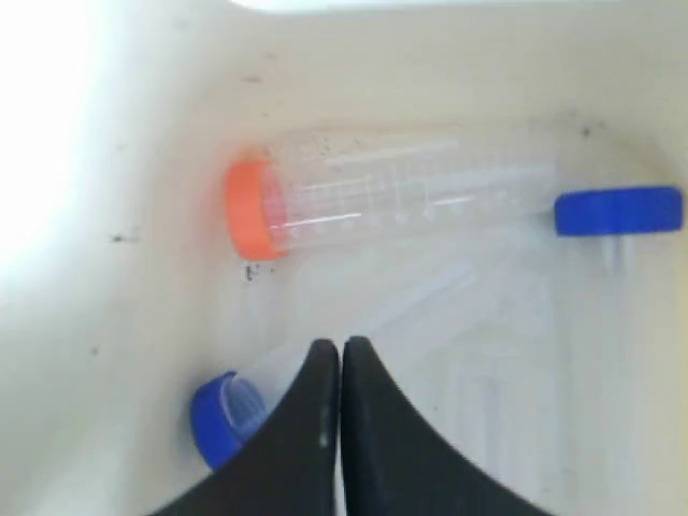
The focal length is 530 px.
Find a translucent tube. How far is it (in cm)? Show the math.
Location: (402, 190)
Endpoints: (228, 212), (555, 176)
Apparent size = sqrt((555 - 228)**2 + (212 - 176)**2) = 329 px
Actual size ~ 10.7 cm
Distance = focal length * actual size / apparent size = 530 * 10.7 / 329 = 17.2 cm
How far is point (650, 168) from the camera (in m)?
0.167
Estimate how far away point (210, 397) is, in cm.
17.8
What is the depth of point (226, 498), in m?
0.061
